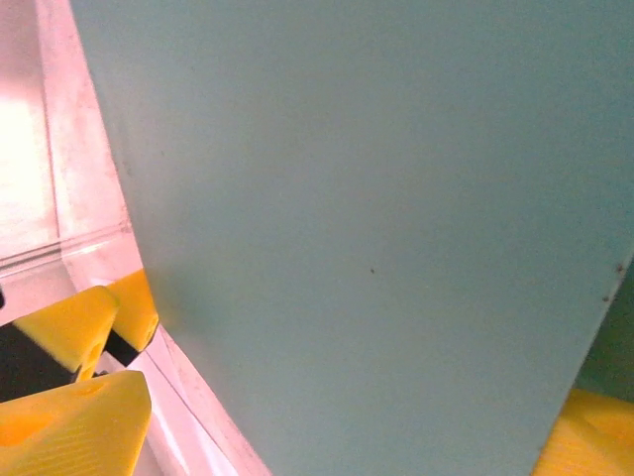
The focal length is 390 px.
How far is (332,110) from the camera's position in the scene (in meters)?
0.09

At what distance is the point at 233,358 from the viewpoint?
18.5 centimetres

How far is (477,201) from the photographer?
7.2 cm

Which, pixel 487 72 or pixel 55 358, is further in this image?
pixel 55 358

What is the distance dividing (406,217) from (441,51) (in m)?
0.03

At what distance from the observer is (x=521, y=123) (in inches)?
2.47

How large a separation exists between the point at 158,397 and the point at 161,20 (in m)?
0.47

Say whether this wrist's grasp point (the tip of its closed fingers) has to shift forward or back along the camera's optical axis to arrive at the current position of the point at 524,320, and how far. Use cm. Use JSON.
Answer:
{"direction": "back", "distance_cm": 2.0}

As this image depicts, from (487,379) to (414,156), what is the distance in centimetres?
5.0

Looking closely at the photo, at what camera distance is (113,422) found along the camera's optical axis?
0.08 m

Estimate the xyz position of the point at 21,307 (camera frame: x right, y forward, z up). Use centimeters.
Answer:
(-58.7, 76.6, -13.2)

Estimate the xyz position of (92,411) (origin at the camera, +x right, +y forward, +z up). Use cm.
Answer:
(-4.2, 7.2, -3.2)

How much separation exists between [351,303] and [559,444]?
0.183ft

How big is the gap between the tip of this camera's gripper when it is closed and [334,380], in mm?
38

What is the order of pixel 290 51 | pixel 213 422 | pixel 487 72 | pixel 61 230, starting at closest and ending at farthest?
pixel 487 72 → pixel 290 51 → pixel 213 422 → pixel 61 230

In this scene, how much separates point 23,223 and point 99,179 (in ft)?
1.46

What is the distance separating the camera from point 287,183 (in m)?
0.11

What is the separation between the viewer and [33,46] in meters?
0.35

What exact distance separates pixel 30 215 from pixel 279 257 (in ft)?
2.26

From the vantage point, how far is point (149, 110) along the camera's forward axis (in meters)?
0.16

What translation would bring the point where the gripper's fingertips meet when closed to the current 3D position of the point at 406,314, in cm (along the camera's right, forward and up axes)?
(2.1, 0.2, 1.8)

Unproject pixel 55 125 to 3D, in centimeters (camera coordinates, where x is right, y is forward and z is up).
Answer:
(-26.1, 38.6, 11.6)

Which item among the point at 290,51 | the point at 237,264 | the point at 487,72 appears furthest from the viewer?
the point at 237,264

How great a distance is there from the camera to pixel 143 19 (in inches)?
5.28

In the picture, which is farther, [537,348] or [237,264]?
[237,264]

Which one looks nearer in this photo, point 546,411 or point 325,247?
point 546,411

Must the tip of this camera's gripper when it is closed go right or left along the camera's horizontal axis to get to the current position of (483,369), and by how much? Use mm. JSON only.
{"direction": "right", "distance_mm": 35}
